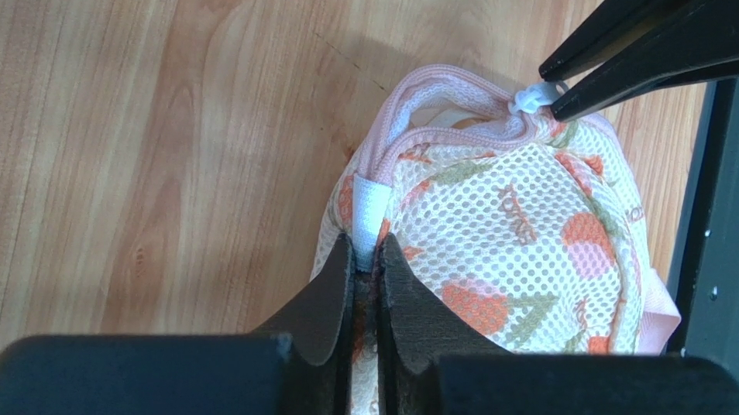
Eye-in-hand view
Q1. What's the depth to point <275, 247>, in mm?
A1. 165 mm

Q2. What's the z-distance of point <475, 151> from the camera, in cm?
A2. 15.4 cm

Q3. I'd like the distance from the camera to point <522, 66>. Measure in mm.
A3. 207 mm

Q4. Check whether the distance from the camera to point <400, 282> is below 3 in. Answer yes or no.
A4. no

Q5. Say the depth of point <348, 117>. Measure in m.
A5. 0.172 m

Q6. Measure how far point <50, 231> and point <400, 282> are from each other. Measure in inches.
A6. 3.8 in

